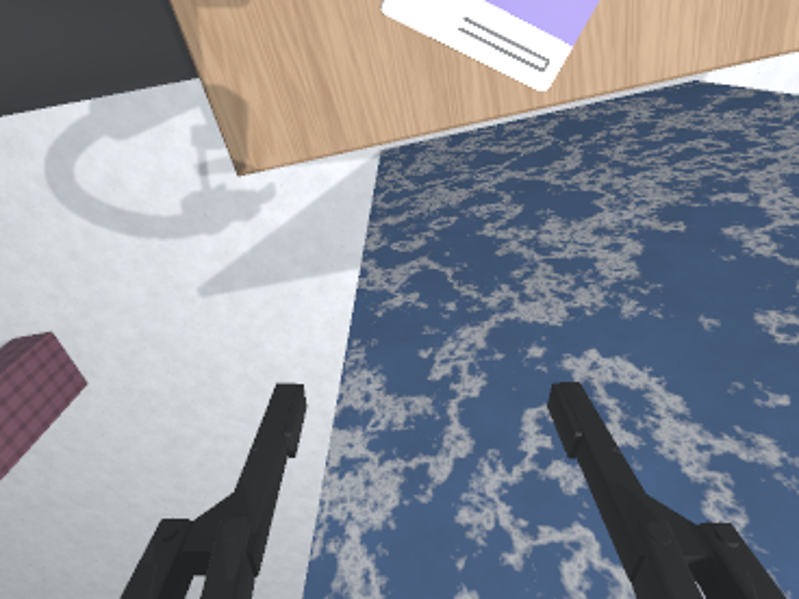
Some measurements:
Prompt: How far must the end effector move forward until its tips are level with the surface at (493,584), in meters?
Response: 0.009 m

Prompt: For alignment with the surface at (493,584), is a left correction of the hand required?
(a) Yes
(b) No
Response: b

